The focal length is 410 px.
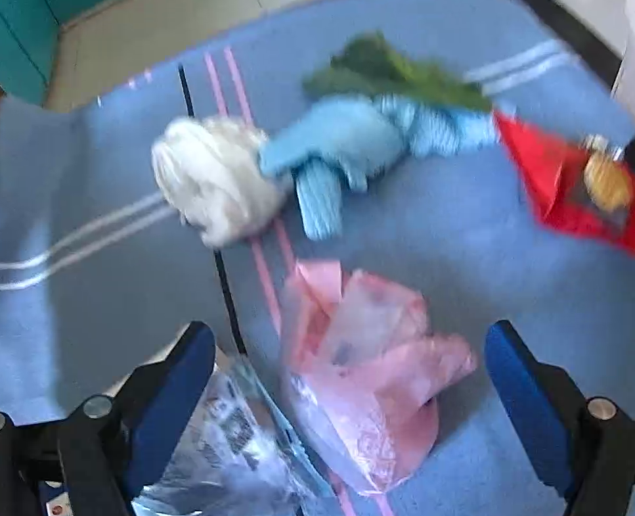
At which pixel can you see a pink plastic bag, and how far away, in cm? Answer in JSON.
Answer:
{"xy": [371, 376], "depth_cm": 11.6}

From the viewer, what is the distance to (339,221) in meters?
0.164

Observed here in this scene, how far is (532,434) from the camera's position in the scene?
7.7cm

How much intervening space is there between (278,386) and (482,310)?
9.8 cm

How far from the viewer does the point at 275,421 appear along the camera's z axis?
0.141 metres

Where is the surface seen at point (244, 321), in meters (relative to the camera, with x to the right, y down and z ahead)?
(-0.035, 0.030, 0.188)

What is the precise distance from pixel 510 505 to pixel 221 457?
120mm

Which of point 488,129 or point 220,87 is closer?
point 488,129

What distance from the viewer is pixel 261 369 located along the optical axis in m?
0.178

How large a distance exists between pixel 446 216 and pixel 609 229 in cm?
8.4

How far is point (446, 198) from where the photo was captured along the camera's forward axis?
194mm

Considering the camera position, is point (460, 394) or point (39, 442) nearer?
point (39, 442)

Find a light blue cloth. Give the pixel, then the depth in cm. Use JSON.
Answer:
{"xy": [357, 145], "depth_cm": 17.5}

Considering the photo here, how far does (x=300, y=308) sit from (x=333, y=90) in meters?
0.127

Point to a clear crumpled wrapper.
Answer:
(227, 467)

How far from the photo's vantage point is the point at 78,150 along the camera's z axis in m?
0.249

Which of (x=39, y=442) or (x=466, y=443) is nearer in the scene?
(x=39, y=442)

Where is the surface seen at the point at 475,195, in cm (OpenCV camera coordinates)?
(8.0, -3.1, 19.2)

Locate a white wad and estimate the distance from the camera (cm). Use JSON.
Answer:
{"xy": [213, 179], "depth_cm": 16.8}

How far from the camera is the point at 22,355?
0.194 m

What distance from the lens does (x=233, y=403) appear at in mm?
133
